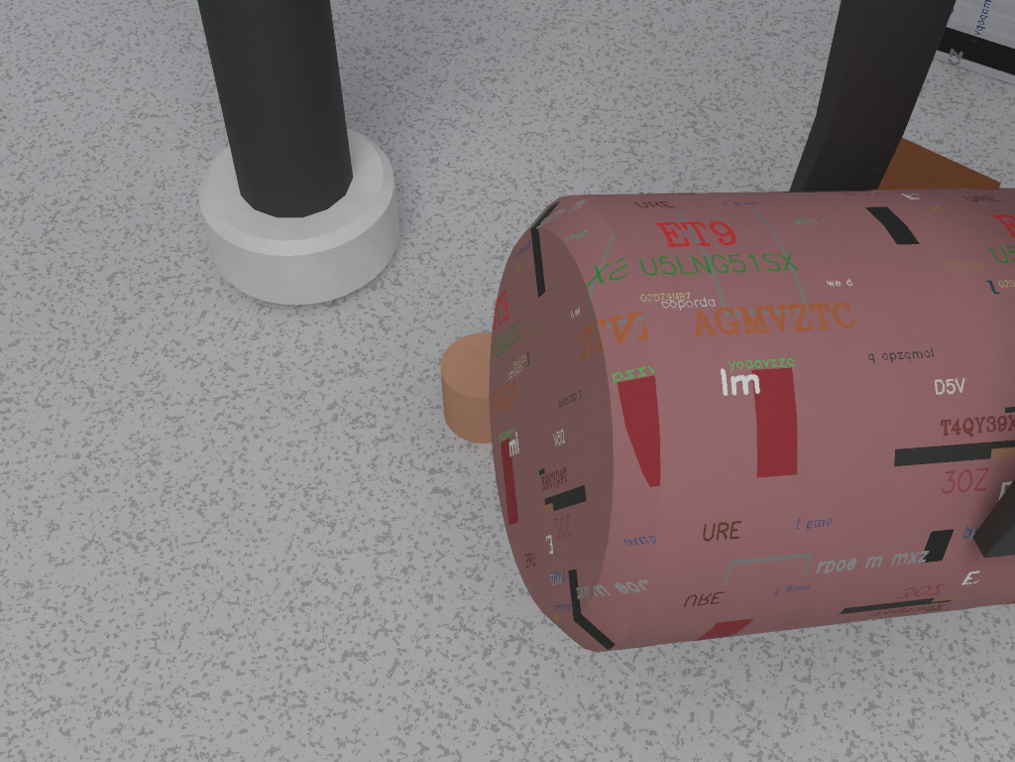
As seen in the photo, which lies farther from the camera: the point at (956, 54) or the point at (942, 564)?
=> The point at (956, 54)
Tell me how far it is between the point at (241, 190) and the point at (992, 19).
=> 33.3 centimetres
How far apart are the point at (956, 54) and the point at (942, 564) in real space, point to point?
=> 41.9 centimetres
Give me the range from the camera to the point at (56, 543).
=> 45.7 centimetres
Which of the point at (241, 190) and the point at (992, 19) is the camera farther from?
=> The point at (992, 19)
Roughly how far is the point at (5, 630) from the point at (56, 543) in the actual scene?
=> 3.4 centimetres
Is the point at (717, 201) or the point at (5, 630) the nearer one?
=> The point at (717, 201)
